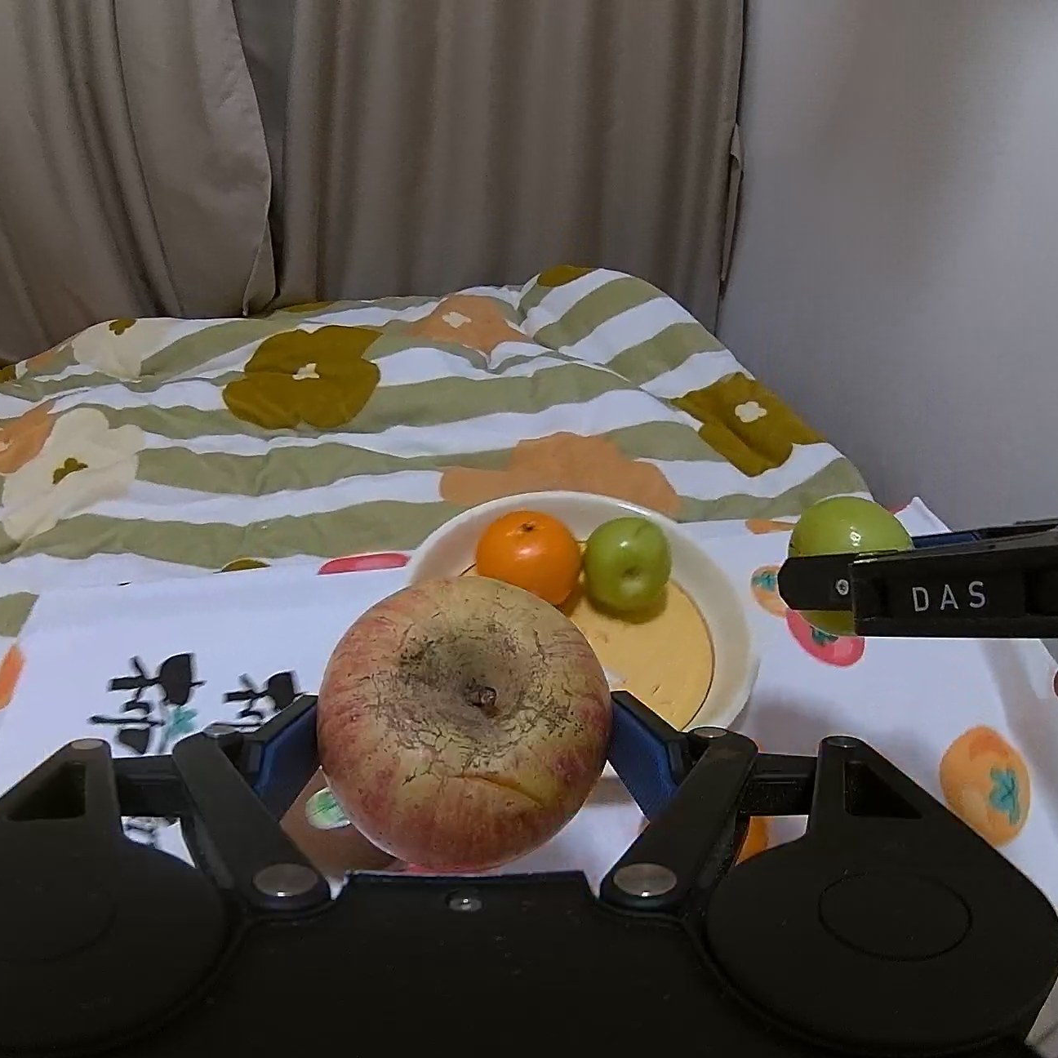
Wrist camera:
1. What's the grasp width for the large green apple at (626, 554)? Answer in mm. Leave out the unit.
52
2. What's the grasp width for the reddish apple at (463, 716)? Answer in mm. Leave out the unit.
65
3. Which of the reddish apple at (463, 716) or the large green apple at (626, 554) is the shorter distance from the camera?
reddish apple
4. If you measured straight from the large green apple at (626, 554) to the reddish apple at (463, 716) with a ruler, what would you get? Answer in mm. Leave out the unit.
237
